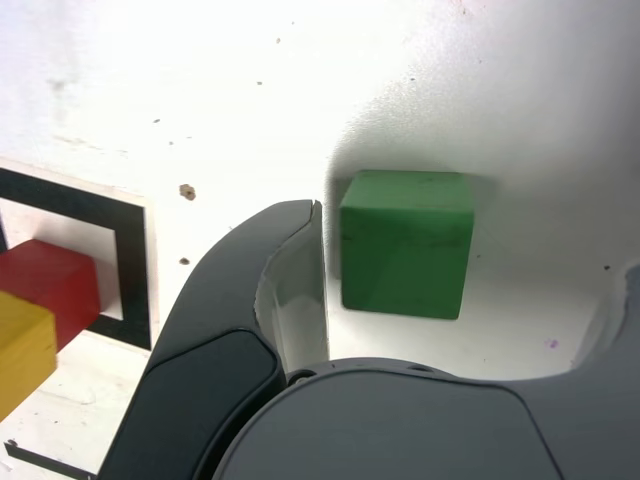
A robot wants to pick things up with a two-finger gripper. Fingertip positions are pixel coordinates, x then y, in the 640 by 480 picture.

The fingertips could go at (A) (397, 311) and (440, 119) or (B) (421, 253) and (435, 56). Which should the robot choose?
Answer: A

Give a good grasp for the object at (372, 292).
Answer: [[324, 221], [491, 232]]

